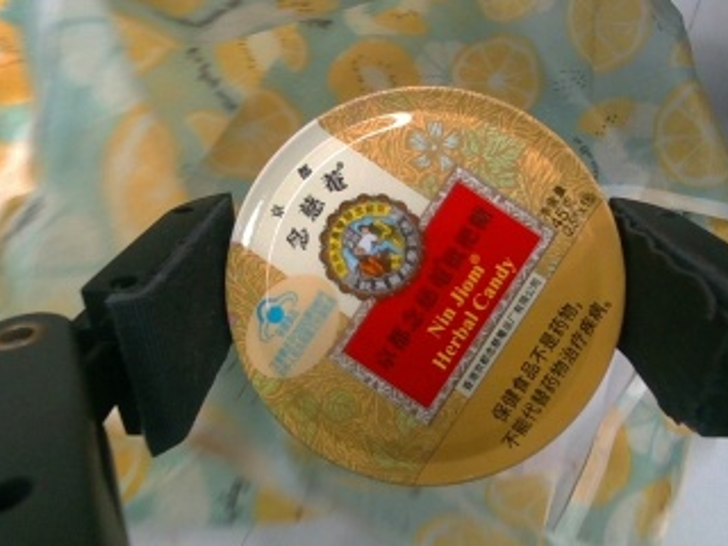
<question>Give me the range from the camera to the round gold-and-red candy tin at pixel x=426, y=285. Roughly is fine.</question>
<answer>8 cm</answer>
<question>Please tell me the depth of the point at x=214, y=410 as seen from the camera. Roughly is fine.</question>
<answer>19 cm</answer>
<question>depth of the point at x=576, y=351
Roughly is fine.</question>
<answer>8 cm</answer>
